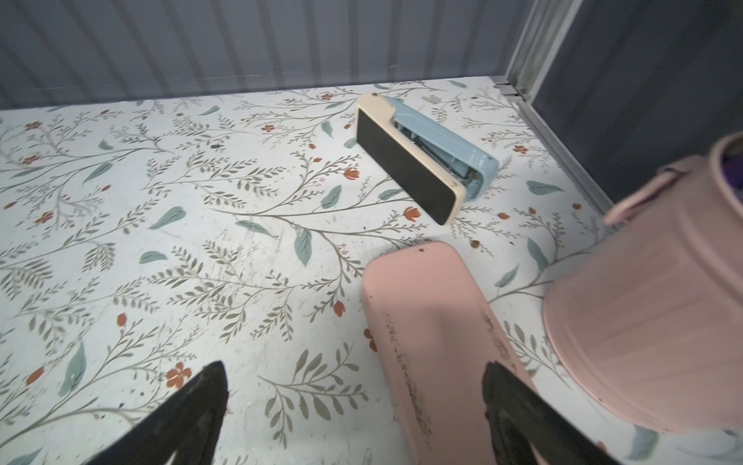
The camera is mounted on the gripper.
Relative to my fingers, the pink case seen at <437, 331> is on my right.
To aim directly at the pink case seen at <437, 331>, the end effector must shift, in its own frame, down.
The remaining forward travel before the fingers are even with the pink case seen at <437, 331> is 5 cm.
